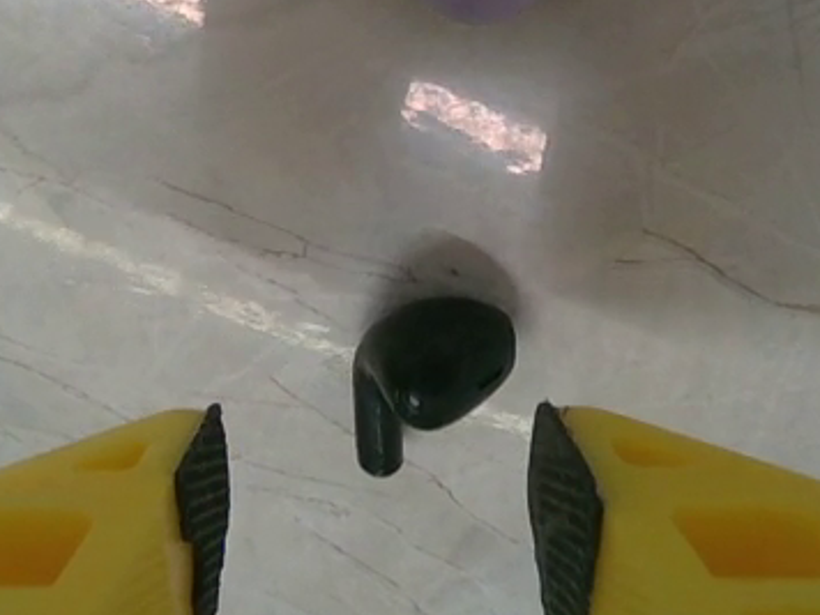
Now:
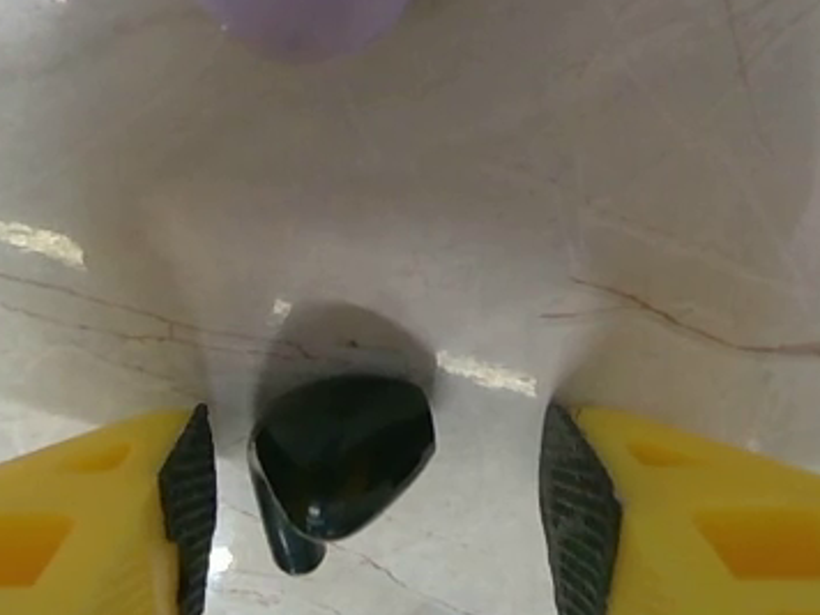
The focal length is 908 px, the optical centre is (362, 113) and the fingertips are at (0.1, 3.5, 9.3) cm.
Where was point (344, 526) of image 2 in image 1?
[434, 421]
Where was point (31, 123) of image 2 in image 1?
[227, 61]
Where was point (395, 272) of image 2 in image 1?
[497, 212]
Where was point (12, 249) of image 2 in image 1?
[187, 167]
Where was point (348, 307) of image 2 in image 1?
[455, 240]
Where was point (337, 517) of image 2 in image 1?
[429, 409]
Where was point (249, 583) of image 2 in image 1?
[326, 493]
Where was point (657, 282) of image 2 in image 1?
[712, 238]
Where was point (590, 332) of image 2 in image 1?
[653, 278]
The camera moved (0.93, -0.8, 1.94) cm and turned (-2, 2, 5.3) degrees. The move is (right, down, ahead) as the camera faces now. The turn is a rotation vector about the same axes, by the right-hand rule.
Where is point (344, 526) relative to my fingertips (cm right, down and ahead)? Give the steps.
In image 1: (434, 421)
Lens distortion: small
Corrected for the turn = (434, 421) rotated by (2, -2, -5.3) degrees = (428, 379)
Disparity in y = 379 - 526 = -147 px
Pixels from centre = 379 - 113 = 266 px
Depth = (focal length × move down - pixels from centre × move ahead) / disparity = (908 × (-0.8) - 266 × 1.94) / (-147) = (-726.4 - 516.04) / (-147) = -1242.44 / (-147) = 8.5 cm
Right of the camera = (x - centre x) × depth / focal length = (344 - 362) × 8.5 / 908 = -0.2 cm
Down from the camera = (y - centre y) × depth / focal length = (526 - 113) × 8.5 / 908 = 3.9 cm
Offset = (right, down, depth) - fingertips = (-0.2, 3.9, 8.5) - (0.1, 3.5, 9.3) = (-0.3, 0.4, -0.8) cm
If I closed now, would that point be between the fingertips? yes
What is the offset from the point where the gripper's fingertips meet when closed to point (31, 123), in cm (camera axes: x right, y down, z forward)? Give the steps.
In image 1: (227, 61)
Lens distortion: small
Corrected for the turn = (227, 61) rotated by (2, -2, -5.3) degrees = (188, 43)
Disparity in x = 188 - 31 = 157 px
Pixels from centre = 188 - 362 = -174 px
Depth = (focal length × move right - pixels from centre × move ahead) / disparity = (908 × 0.93 - (-174) × 1.94) / 157 = (844.44 - (-337.56)) / 157 = 1182 / 157 = 7.5 cm
Right of the camera = (x - centre x) × depth / focal length = (31 - 362) × 7.5 / 908 = -2.7 cm
Down from the camera = (y - centre y) × depth / focal length = (123 - 113) × 7.5 / 908 = 0.1 cm
Offset = (right, down, depth) - fingertips = (-2.7, 0.1, 7.5) - (0.1, 3.5, 9.3) = (-2.8, -3.4, -1.8) cm
If I closed now, would that point be between the fingertips? no
